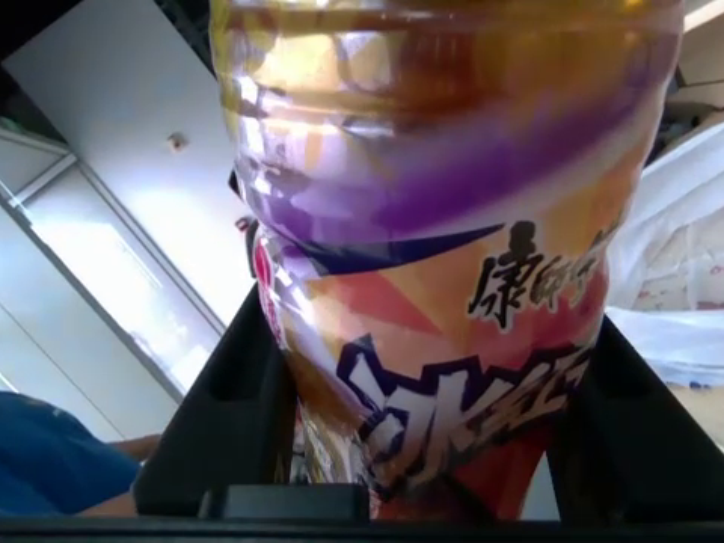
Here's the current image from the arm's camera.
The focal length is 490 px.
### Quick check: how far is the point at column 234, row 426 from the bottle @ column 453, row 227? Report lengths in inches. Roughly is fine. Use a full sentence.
A string stretched from the point at column 234, row 426 to the bottle @ column 453, row 227 would measure 2 inches.

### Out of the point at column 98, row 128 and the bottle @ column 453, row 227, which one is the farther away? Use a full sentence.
When the point at column 98, row 128 and the bottle @ column 453, row 227 are compared by camera distance, the farther is the point at column 98, row 128.

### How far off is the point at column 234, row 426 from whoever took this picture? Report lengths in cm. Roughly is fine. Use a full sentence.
The z-distance from the camera to the point at column 234, row 426 is 8 centimeters.

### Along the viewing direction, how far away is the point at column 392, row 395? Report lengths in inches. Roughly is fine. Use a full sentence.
From the viewpoint of this photo, the point at column 392, row 395 is 3 inches away.

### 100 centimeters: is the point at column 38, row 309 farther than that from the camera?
yes

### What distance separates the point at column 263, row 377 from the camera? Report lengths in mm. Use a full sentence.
The point at column 263, row 377 appears at a camera distance of 87 millimeters.

